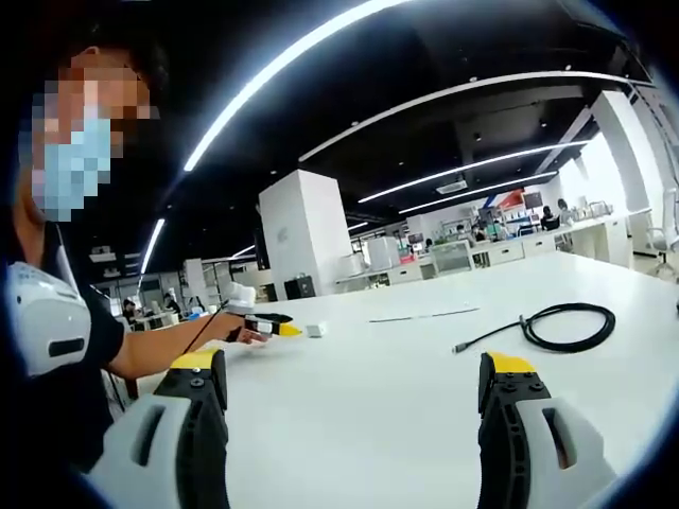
Looking at this photo, would you say the spot at pixel column 162, row 213 is nearer to the camera than the spot at pixel column 189, row 167? Answer yes or no. -> no
Distance, the spot at pixel column 345, row 252 to the spot at pixel column 273, row 165? (in metres) Leave out the unit. -> 1.83
does the spot at pixel column 273, row 165 exceed 1 m in distance from the camera
Answer yes or no. -> yes
How much more distant than the spot at pixel column 458, row 400 is the spot at pixel column 305, row 178? (in metres) Leave out the unit. -> 3.06
Tell me the distance from the camera to the spot at pixel column 447, row 118. (in metres) Leave out the unit. -> 2.76
What distance is the spot at pixel column 345, row 252 from the camera at? (in metres) Leave out the unit. -> 3.65
How far is the spot at pixel column 189, row 167 located from the spot at pixel column 305, row 178? (in metres) Leave out the unit. -> 1.74
